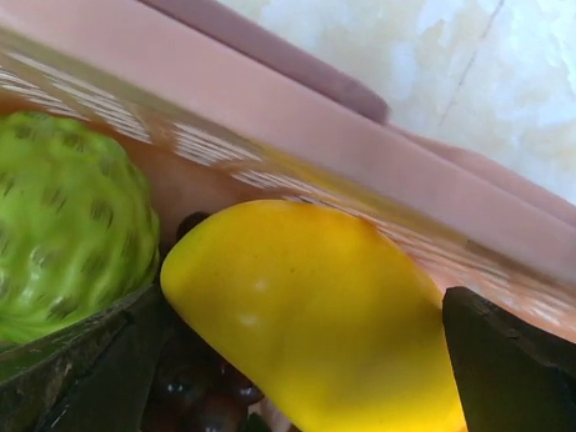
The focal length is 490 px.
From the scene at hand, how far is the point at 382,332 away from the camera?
0.456 feet

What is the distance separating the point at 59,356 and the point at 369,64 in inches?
7.06

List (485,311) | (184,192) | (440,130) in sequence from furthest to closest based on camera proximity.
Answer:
(440,130) > (184,192) > (485,311)

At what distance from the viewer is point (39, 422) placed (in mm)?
80

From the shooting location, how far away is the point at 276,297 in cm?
13.6

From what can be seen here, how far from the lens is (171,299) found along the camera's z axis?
0.469ft

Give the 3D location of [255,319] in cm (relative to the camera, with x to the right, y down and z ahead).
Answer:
(-0.9, 2.9, 13.6)

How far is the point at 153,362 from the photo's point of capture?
0.450 feet

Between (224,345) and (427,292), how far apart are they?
6.2 centimetres

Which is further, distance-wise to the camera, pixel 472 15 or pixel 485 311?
pixel 472 15

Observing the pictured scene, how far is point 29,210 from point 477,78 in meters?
0.199

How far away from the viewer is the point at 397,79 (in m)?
0.224

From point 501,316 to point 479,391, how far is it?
0.77 inches

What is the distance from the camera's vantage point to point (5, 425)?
0.234 feet

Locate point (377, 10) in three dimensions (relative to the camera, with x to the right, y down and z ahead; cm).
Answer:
(4.0, -9.2, 21.8)

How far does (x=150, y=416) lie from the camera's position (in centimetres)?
16.2

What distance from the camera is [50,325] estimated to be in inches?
5.58

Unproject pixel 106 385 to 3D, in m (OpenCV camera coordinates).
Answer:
(-0.039, 0.036, 0.106)

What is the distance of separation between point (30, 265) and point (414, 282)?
10.6 centimetres

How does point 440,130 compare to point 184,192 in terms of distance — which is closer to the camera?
point 184,192

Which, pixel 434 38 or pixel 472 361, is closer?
pixel 472 361

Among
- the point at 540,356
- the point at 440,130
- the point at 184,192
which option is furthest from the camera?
the point at 440,130

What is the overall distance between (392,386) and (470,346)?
1.14 inches
